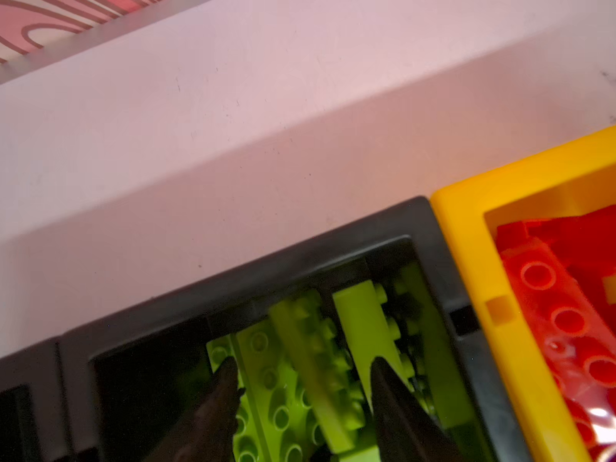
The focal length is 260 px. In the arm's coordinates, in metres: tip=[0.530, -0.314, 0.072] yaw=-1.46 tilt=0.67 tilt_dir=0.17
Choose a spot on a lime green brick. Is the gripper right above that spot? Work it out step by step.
Lime green brick: at (323, 364)
Going straight down, the gripper lands at: (303, 359)
Gap right in the picture: about 0.009 m
Gap up in the picture: about -0.002 m
Picture right, in the arm's axes = (cos(yaw), sin(yaw)) = (cos(-1.46), sin(-1.46)) = (0.111, -0.994)
Picture up, in the arm's axes = (-sin(yaw), cos(yaw)) = (0.994, 0.111)
Move = gap right * picture right + gap up * picture up = 0.009 * (0.111, -0.994) + (-0.002) * (0.994, 0.111) = (-0.001, -0.009) m
Target = tip + move = (0.530, -0.314) + (-0.001, -0.009) = (0.529, -0.323) m
Distance to move = sqrt((-0.001)^2 + (-0.009)^2) = 0.009 m
Lined up (within 0.02 m)? 0.009 < 0.02, so yes
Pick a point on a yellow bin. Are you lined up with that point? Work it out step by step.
Yellow bin: at (513, 186)
Going straight down, the gripper lands at: (303, 359)
Gap right in the picture: about 0.064 m
Gap up in the picture: about 0.056 m
Picture right, in the arm's axes = (cos(yaw), sin(yaw)) = (cos(-1.46), sin(-1.46)) = (0.111, -0.994)
Picture up, in the arm's axes = (-sin(yaw), cos(yaw)) = (0.994, 0.111)
Move = gap right * picture right + gap up * picture up = 0.064 * (0.111, -0.994) + 0.056 * (0.994, 0.111) = (0.063, -0.057) m
Target = tip + move = (0.530, -0.314) + (0.063, -0.057) = (0.593, -0.371) m
Distance to move = sqrt(0.063^2 + (-0.057)^2) = 0.085 m
Lined up (within 0.02 m)? 0.085 >= 0.02, so no
